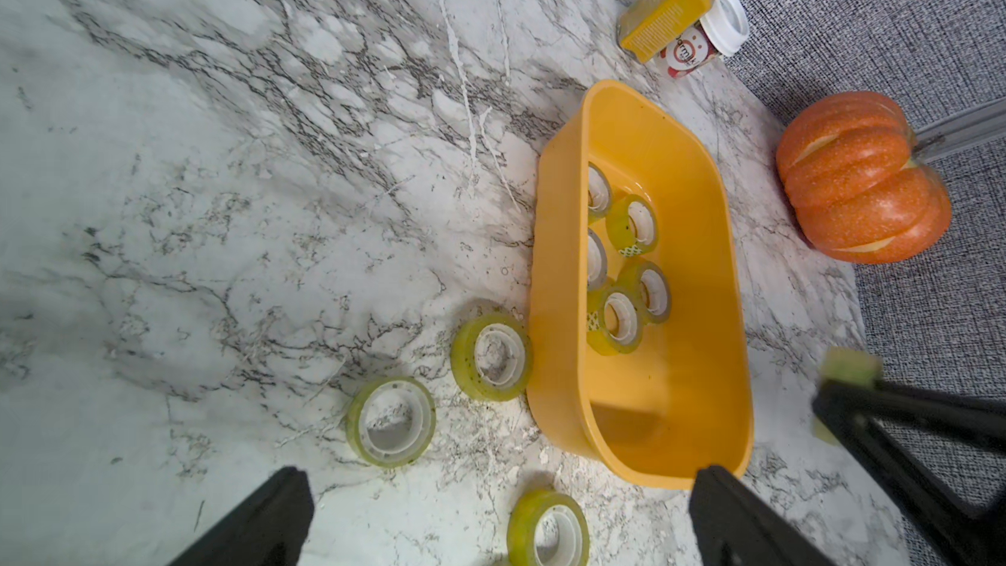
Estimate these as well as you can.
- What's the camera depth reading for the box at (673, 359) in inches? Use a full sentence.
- The box at (673, 359) is at a depth of 12.5 in.
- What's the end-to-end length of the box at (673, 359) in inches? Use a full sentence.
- The length of the box at (673, 359) is about 9.3 in.
